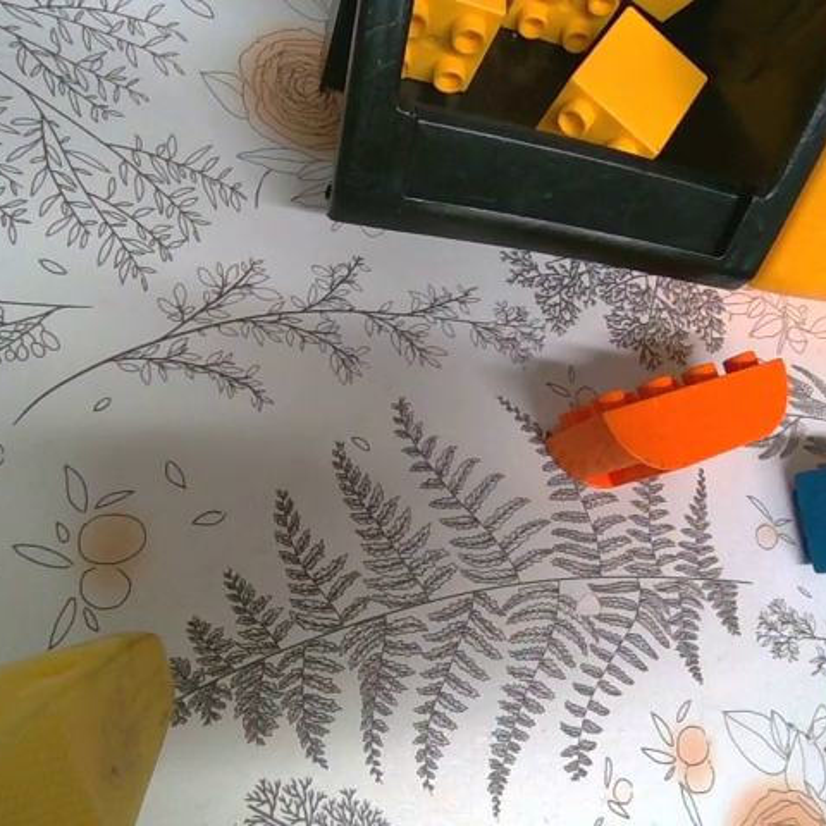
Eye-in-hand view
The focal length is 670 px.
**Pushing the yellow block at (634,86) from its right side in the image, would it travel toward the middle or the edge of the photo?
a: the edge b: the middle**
b: the middle

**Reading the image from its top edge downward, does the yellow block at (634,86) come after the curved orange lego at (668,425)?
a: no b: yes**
a: no

